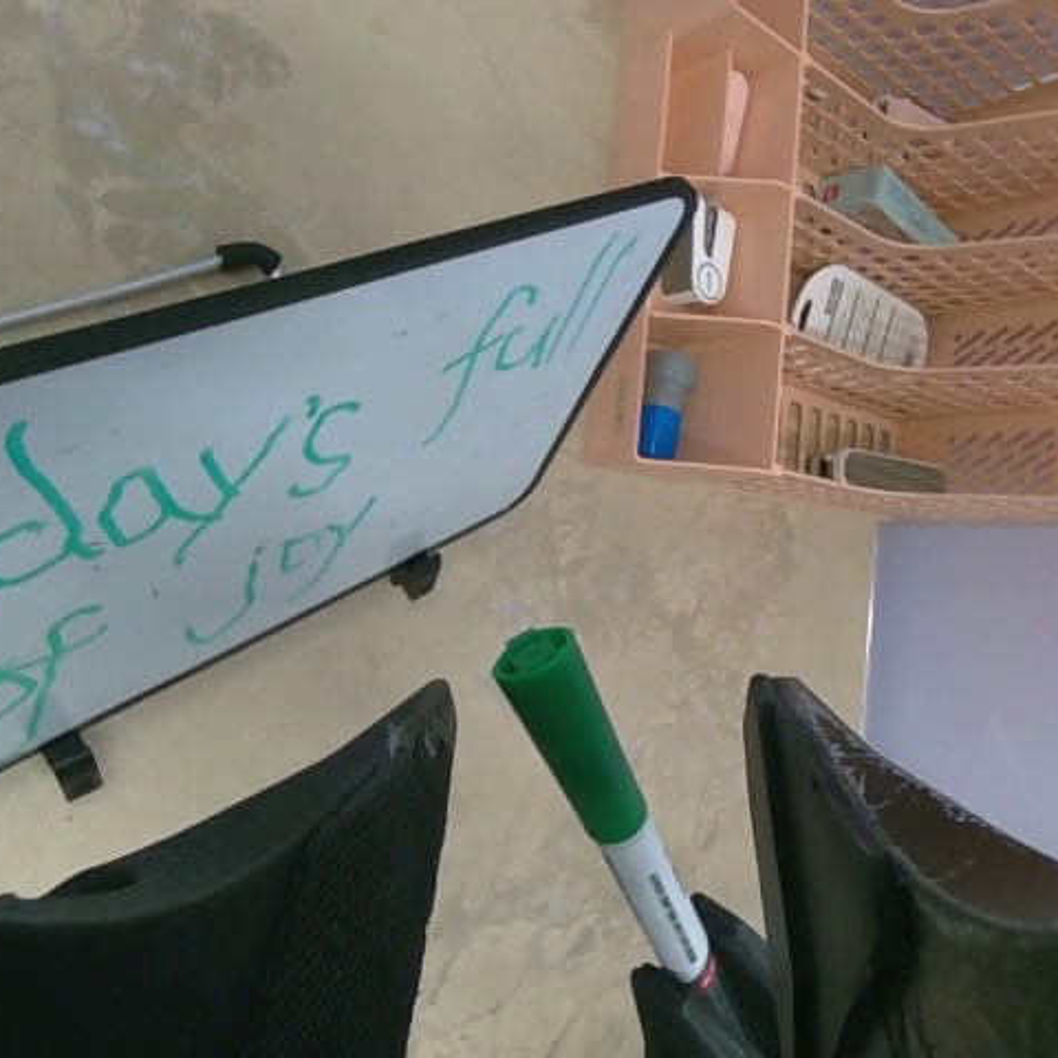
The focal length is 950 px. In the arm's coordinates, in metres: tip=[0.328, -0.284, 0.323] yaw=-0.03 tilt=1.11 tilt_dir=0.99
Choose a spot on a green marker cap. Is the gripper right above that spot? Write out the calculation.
Green marker cap: at (541, 671)
Spot straight below the gripper: (129, 629)
Error right in the image: about -0.021 m (measured in the arm's xy plane; from this camera angle, the point appears right of the landing spot)
Error up in the image: about 0.006 m (measured in the arm's xy plane; from this camera angle, the point appears below the landing spot)
Image right, in the arm's axes = (cos(yaw), sin(yaw)) = (cos(-0.03), sin(-0.03)) = (1.000, -0.030)
Image up, in the arm's axes = (-sin(yaw), cos(yaw)) = (0.030, 1.000)
Move = error right * image right + error up * image up = -0.021 * (1.000, -0.030) + 0.006 * (0.030, 1.000) = (-0.021, 0.007) m
Target = tip + move = (0.328, -0.284) + (-0.021, 0.007) = (0.307, -0.277) m
Length of the move = sqrt((-0.021)^2 + 0.007^2) = 0.022 m
Lined up (within 0.02 m)? 0.022 >= 0.02, so no
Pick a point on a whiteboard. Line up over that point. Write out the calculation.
Whiteboard: at (34, 519)
Spot straight below the gripper: (129, 629)
Error right in the image: about -0.043 m
Error up in the image: about 0.032 m
Image right, in the arm's axes = (cos(yaw), sin(yaw)) = (cos(-0.03), sin(-0.03)) = (1.000, -0.030)
Image up, in the arm's axes = (-sin(yaw), cos(yaw)) = (0.030, 1.000)
Move = error right * image right + error up * image up = -0.043 * (1.000, -0.030) + 0.032 * (0.030, 1.000) = (-0.042, 0.033) m
Target = tip + move = (0.328, -0.284) + (-0.042, 0.033) = (0.286, -0.251) m
Length of the move = sqrt((-0.042)^2 + 0.033^2) = 0.053 m
Lined up before moving (within 0.02 m)? 0.053 >= 0.02, so no
